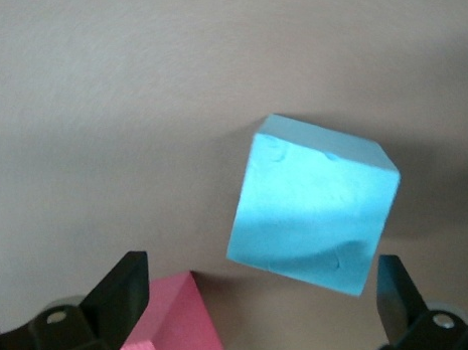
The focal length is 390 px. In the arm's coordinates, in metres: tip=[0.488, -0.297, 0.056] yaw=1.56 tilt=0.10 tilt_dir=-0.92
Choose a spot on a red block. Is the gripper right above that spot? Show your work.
Red block: at (174, 333)
Where the gripper would land: (263, 273)
Error right in the picture ≈ -0.051 m
Error up in the picture ≈ -0.049 m
Picture right, in the arm's axes = (cos(yaw), sin(yaw)) = (cos(1.56), sin(1.56)) = (0.011, 1.000)
Picture up, in the arm's axes = (-sin(yaw), cos(yaw)) = (-1.000, 0.011)
Move = error right × picture right + error up × picture up = -0.051 × (0.011, 1.000) + (-0.049) × (-1.000, 0.011) = (0.048, -0.052) m
New position = tip + move = (0.488, -0.297) + (0.048, -0.052) = (0.536, -0.349) m
Length of the move = √(0.048² + (-0.052)²) = 0.071 m
Lined up (within 0.02 m)? 0.071 ≥ 0.02, so no
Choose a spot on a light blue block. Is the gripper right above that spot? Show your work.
Light blue block: at (319, 187)
Where the gripper would land: (263, 273)
Error right in the picture ≈ 0.024 m
Error up in the picture ≈ 0.038 m
Picture right, in the arm's axes = (cos(yaw), sin(yaw)) = (cos(1.56), sin(1.56)) = (0.011, 1.000)
Picture up, in the arm's axes = (-sin(yaw), cos(yaw)) = (-1.000, 0.011)
Move = error right × picture right + error up × picture up = 0.024 × (0.011, 1.000) + 0.038 × (-1.000, 0.011) = (-0.038, 0.024) m
New position = tip + move = (0.488, -0.297) + (-0.038, 0.024) = (0.450, -0.273) m
Length of the move = √((-0.038)² + 0.024²) = 0.045 m
Lined up (within 0.02 m)? 0.045 ≥ 0.02, so no
